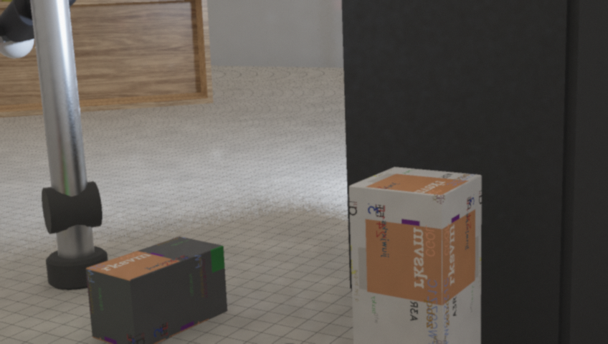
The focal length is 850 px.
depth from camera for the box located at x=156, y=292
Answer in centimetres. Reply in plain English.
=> I'd say 83.7 cm.
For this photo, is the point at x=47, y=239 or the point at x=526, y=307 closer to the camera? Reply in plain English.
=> The point at x=526, y=307 is the nearer one.
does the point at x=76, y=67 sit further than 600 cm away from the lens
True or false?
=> False
